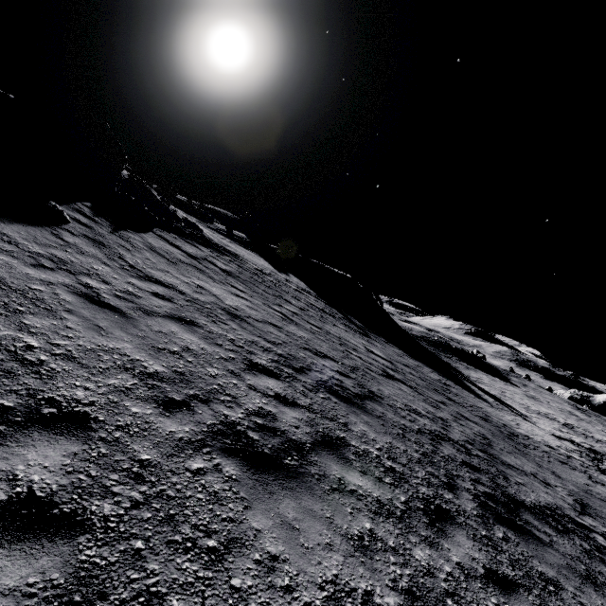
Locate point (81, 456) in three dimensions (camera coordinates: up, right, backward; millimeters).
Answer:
(-1447, -2079, -2850)

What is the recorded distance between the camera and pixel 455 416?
12.8 m

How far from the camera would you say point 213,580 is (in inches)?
97.7

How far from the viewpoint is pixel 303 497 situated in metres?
3.87

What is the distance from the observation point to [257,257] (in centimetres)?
3241

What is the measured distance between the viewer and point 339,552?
133 inches

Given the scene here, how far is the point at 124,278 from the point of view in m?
7.43

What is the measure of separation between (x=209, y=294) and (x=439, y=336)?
68101 mm

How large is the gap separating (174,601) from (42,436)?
6.11ft

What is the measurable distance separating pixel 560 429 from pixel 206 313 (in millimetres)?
33695

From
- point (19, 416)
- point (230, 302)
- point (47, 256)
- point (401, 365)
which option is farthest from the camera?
point (401, 365)

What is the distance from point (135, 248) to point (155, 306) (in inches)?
168

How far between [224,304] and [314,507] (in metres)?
7.16

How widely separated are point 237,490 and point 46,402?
7.33ft

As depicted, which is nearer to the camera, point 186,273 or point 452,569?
point 452,569

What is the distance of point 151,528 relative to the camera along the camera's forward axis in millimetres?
2594

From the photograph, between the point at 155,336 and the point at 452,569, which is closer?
the point at 452,569

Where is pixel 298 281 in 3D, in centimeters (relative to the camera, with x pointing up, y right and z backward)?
(220, -44, -3136)

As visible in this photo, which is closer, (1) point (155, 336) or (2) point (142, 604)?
(2) point (142, 604)

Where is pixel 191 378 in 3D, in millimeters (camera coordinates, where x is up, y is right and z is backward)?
(-1246, -1842, -5016)

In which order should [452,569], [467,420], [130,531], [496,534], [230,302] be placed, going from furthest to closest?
[467,420]
[230,302]
[496,534]
[452,569]
[130,531]

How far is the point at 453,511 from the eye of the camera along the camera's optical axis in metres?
5.50

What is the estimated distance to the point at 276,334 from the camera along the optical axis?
984cm
